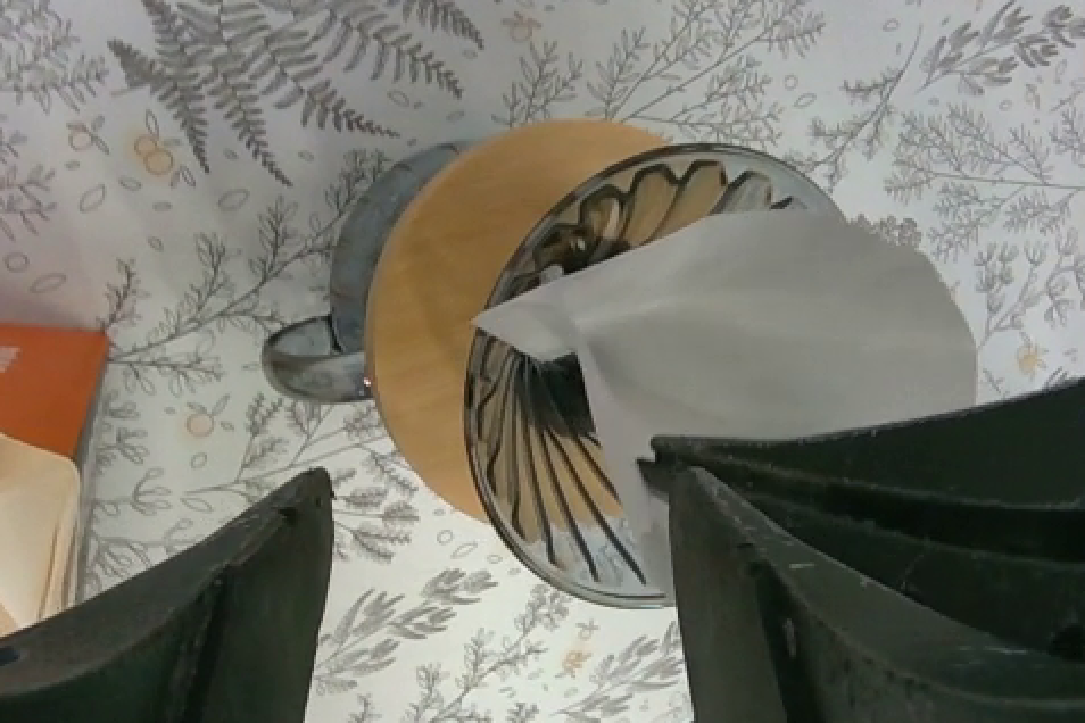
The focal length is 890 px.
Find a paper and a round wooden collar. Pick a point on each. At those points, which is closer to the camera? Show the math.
Paper: at (765, 326), depth ≈ 20.3 cm
Round wooden collar: at (453, 242), depth ≈ 24.5 cm
Compare the depths: 20.3 < 24.5
Closer to the camera: paper
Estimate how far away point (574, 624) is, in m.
0.41
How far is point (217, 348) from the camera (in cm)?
32.1
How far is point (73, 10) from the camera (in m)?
0.28
